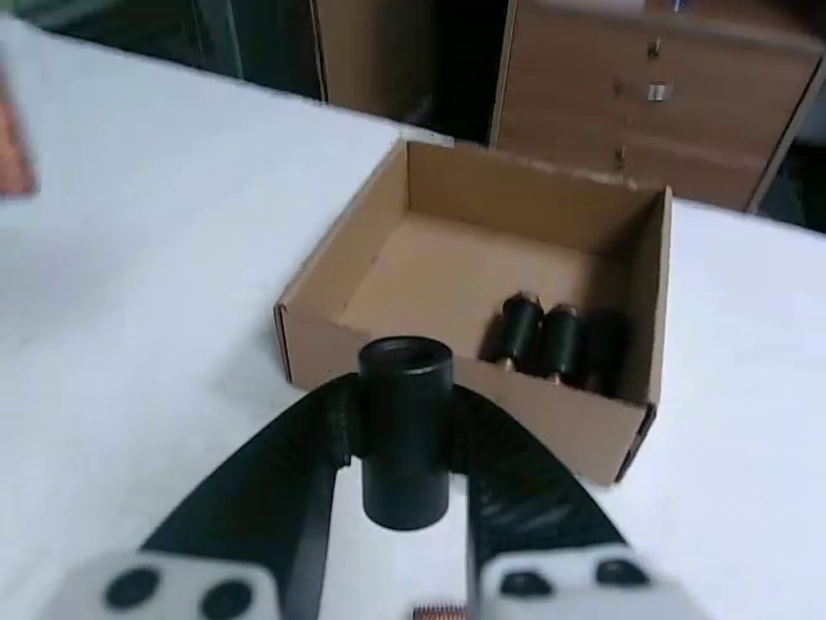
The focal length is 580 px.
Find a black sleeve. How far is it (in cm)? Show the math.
Location: (404, 454)
Endpoints: (359, 432), (450, 433)
Size in pixels = √((450 − 359)² + (433 − 432)²) = 91 px
Physical size ≈ 2.0 cm
Depth = focal length × physical size ÷ size in pixels = 580 × 2.0 ÷ 91 = 12.7 cm
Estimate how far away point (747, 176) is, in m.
1.015
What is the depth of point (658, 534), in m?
0.226
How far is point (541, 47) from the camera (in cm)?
102.4
